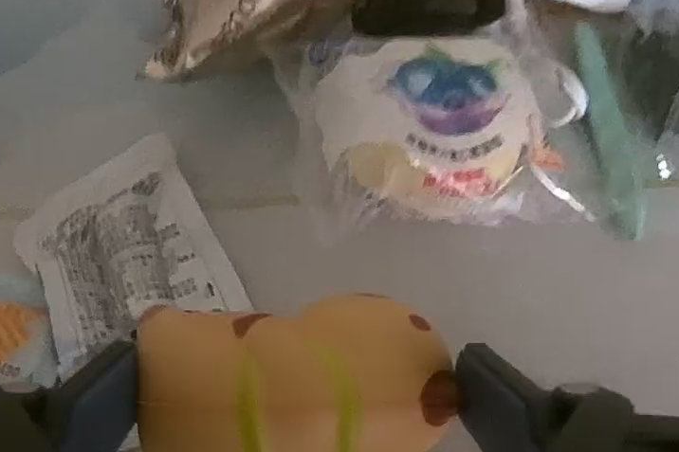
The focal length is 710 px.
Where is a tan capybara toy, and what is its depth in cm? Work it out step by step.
Pixel: (295, 413)
Edge pixels: (139, 412), (456, 393)
Span in the image = sqrt((456 - 139)^2 + (412 - 393)^2) = 318 px
True span ≈ 6.0 cm
Distance from the camera = focal length * true span / span in the image = 710 * 6.0 / 318 = 13.4 cm
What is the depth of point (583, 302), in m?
0.203
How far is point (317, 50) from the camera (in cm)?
22.8
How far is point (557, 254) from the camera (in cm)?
21.3
